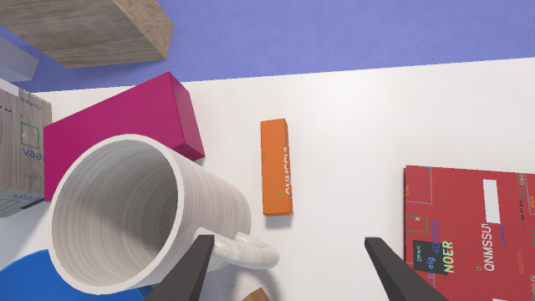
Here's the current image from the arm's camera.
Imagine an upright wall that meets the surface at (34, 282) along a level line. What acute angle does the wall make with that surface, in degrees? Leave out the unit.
27
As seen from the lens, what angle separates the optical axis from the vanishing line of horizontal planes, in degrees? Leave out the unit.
68
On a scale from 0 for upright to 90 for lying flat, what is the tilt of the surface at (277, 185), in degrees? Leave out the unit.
90
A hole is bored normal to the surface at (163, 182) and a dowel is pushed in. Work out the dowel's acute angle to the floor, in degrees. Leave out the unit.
0
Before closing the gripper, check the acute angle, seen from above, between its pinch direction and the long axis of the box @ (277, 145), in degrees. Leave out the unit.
87
